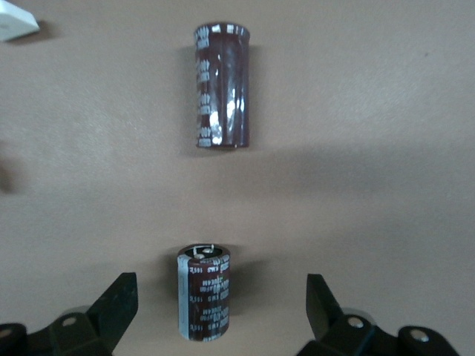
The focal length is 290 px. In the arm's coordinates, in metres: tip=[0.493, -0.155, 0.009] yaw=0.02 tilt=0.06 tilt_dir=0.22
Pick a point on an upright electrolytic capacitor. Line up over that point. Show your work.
Upright electrolytic capacitor: at (204, 293)
Spot straight below the gripper: (221, 289)
Error right in the picture ≈ -0.009 m
Error up in the picture ≈ 0.002 m
Picture right, in the arm's axes = (cos(yaw), sin(yaw)) = (cos(0.02), sin(0.02)) = (1.000, 0.020)
Picture up, in the arm's axes = (-sin(yaw), cos(yaw)) = (-0.020, 1.000)
Move = error right × picture right + error up × picture up = -0.009 × (1.000, 0.020) + 0.002 × (-0.020, 1.000) = (-0.009, 0.002) m
New position = tip + move = (0.493, -0.155) + (-0.009, 0.002) = (0.484, -0.153) m
Distance to move = √((-0.009)² + 0.002²) = 0.009 m
Lined up already (within 0.02 m)? 0.009 < 0.02, so yes
